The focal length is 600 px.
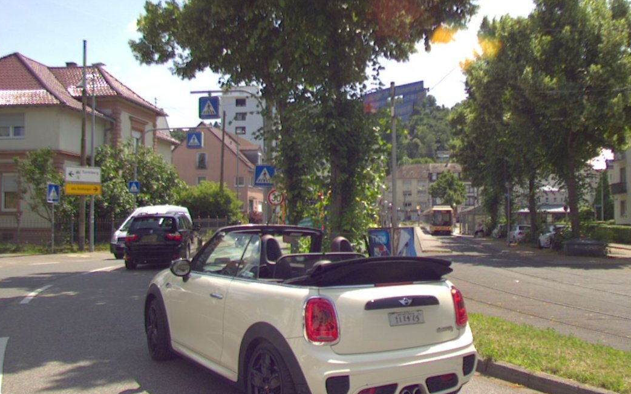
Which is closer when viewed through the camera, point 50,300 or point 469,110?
point 50,300

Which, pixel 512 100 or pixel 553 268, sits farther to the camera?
pixel 512 100

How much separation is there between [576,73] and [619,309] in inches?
771

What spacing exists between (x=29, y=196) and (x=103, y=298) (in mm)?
24302

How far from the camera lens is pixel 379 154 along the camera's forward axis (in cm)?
1219

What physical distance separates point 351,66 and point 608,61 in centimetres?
1796

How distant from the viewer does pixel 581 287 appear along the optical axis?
1397 centimetres

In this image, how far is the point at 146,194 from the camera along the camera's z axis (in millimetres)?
34330

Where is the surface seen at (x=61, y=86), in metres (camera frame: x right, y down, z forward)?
(-15.68, -6.68, 37.89)

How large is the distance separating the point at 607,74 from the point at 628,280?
11689mm

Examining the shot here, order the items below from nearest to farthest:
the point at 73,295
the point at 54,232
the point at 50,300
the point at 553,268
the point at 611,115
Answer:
the point at 50,300 < the point at 73,295 < the point at 553,268 < the point at 611,115 < the point at 54,232

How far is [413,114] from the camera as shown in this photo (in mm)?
8516

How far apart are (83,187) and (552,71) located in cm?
2340

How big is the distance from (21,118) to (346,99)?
2588cm

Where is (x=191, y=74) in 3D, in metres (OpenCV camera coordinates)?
(-3.49, -3.37, 17.18)

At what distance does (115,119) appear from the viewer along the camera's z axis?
36486 mm

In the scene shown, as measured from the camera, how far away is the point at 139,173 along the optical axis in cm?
3437

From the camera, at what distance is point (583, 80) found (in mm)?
25909

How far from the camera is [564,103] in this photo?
25063 mm

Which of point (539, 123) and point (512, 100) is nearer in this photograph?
point (539, 123)

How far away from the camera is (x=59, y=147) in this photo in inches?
1260

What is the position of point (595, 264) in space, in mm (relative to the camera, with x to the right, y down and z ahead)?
(9942, 2335, 21112)

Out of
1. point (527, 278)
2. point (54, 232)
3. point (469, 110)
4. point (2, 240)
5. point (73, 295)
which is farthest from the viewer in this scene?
point (469, 110)
